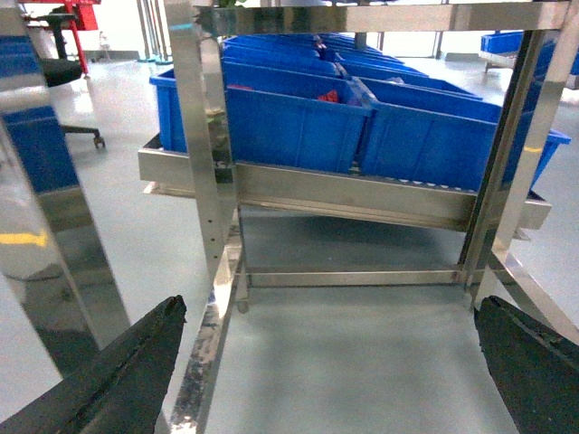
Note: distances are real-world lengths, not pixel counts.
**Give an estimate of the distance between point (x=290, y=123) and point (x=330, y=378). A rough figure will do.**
roughly 55 cm

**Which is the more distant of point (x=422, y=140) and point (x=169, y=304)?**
My answer is point (x=422, y=140).

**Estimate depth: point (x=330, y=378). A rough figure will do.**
Somewhere near 74 cm.

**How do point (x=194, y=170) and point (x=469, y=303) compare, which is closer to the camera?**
Pretty sure it's point (x=194, y=170).

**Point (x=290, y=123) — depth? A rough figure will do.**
I'd say 80 cm.

